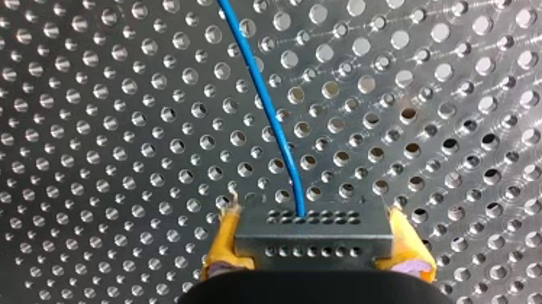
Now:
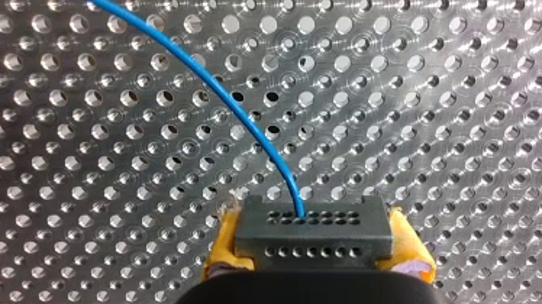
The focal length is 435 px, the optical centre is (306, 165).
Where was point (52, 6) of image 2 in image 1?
[418, 60]
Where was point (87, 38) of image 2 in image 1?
[451, 86]
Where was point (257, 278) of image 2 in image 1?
on the gripper
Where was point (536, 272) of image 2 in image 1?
out of view
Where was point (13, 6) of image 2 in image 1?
[378, 66]
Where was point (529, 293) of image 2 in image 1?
out of view
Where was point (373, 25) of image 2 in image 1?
out of view
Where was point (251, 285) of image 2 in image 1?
on the gripper
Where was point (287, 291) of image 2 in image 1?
on the gripper
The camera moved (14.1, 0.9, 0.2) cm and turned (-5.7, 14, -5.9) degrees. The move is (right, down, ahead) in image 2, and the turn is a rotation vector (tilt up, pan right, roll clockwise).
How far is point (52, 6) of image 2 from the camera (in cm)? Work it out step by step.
In image 1: (418, 60)
Lens distortion: small
With the camera's turn undone = (418, 60) rotated by (5.7, -14, 5.9) degrees = (323, 24)
Parallax in x = 323 − 52 = 271 px
Pixels from centre = 323 − 306 = 17 px
Depth = (focal length × move right − pixels from centre × move ahead) ÷ parallax = (435 × 14.1 − 17 × 0.2) ÷ 271 = (6133.5 − 3.4) ÷ 271 = 6130.1 ÷ 271 = 22.6 cm
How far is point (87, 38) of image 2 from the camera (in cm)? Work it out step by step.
In image 1: (451, 86)
Lens distortion: small
With the camera's turn undone = (451, 86) rotated by (5.7, -14, 5.9) degrees = (351, 55)
Parallax in x = 351 − 87 = 264 px
Pixels from centre = 351 − 306 = 45 px
Depth = (focal length × move right − pixels from centre × move ahead) ÷ parallax = (435 × 14.1 − 45 × 0.2) ÷ 264 = (6133.5 − 9) ÷ 264 = 6124.5 ÷ 264 = 23.2 cm
